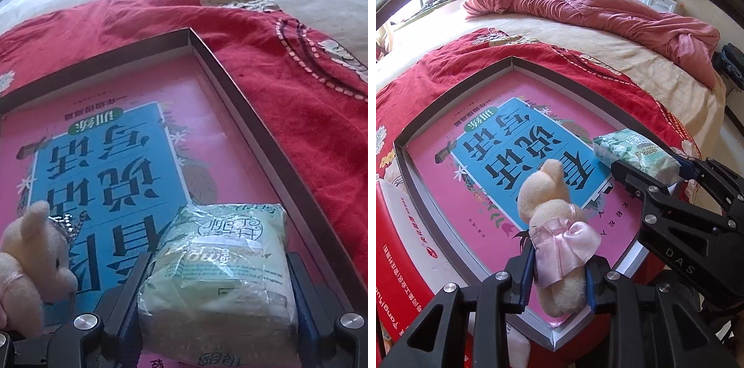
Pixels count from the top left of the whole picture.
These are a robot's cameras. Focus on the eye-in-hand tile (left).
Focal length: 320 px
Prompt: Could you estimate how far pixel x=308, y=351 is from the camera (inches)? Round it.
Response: approximately 3 inches

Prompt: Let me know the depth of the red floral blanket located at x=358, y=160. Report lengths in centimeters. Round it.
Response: approximately 18 centimeters

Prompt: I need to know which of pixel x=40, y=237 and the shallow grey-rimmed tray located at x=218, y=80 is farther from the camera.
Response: the shallow grey-rimmed tray located at x=218, y=80

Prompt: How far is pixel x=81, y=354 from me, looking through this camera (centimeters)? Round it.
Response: approximately 7 centimeters

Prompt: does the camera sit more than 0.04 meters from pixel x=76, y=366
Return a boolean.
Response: true

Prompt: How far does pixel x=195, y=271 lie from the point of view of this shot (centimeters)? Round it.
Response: approximately 10 centimeters

